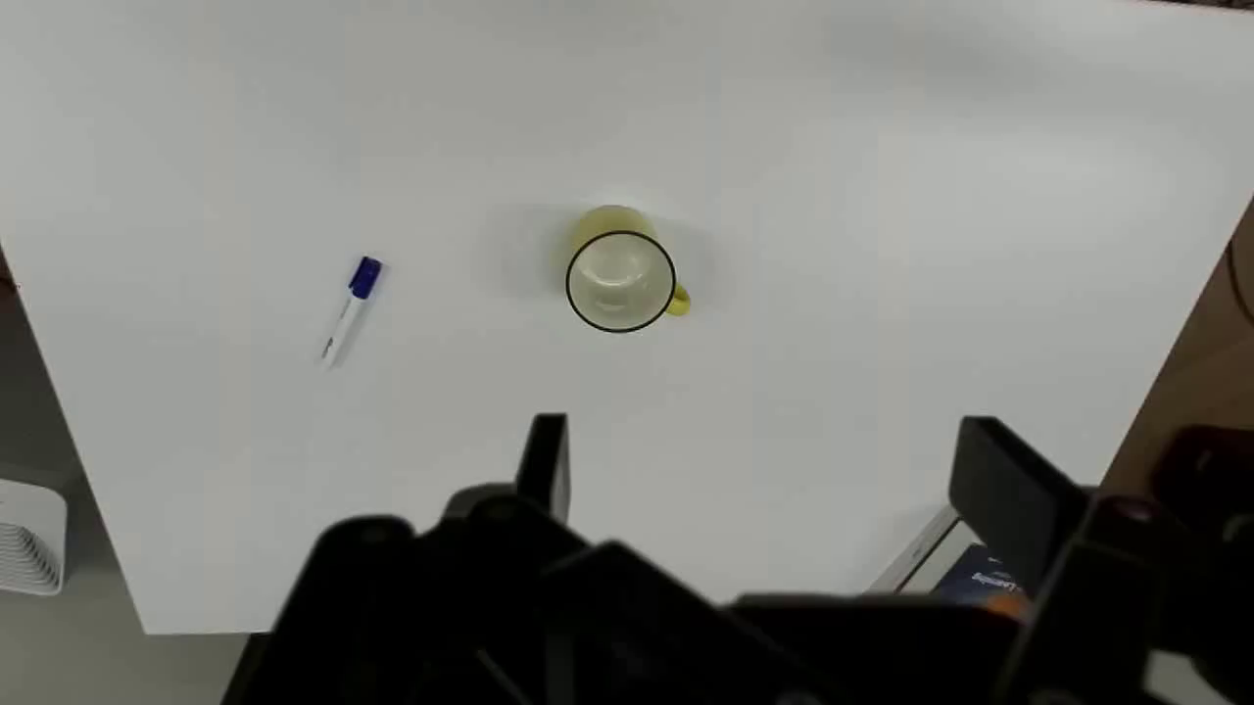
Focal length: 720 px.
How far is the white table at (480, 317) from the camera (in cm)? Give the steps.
Real size ≈ 121.5 cm
Edges: (28, 317), (1185, 317)
Size in the image = 1185 - 28 = 1157 px
Depth = focal length · real size / size in the image = 720 · 121.5 / 1157 = 75.6 cm
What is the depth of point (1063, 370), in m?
0.850
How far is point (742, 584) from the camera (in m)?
0.989
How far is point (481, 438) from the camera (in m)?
0.812
